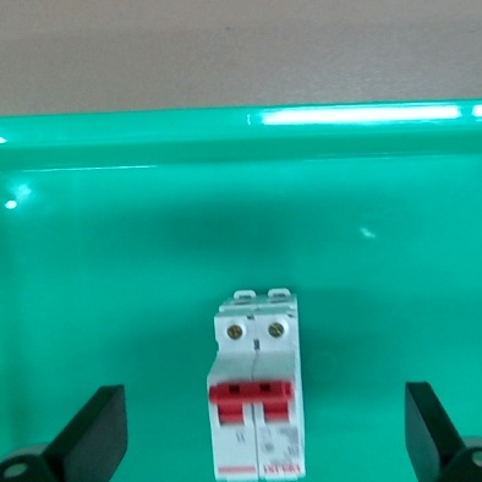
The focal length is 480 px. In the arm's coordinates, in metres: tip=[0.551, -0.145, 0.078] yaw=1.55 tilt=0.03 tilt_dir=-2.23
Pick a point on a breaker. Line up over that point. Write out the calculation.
Breaker: pixel (256, 396)
Going straight down, the gripper lands at: (271, 355)
Gap right in the picture: about -0.006 m
Gap up in the picture: about -0.011 m
Picture right, in the arm's axes = (cos(yaw), sin(yaw)) = (cos(1.55), sin(1.55)) = (0.021, 1.000)
Picture up, in the arm's axes = (-sin(yaw), cos(yaw)) = (-1.000, 0.021)
Move = gap right * picture right + gap up * picture up = -0.006 * (0.021, 1.000) + (-0.011) * (-1.000, 0.021) = (0.011, -0.006) m
Goal = tip + move = (0.551, -0.145) + (0.011, -0.006) = (0.562, -0.151) m
Distance to move = sqrt(0.011^2 + (-0.006)^2) = 0.013 m
Already lined up (within 0.02 m)? 0.013 < 0.02, so yes
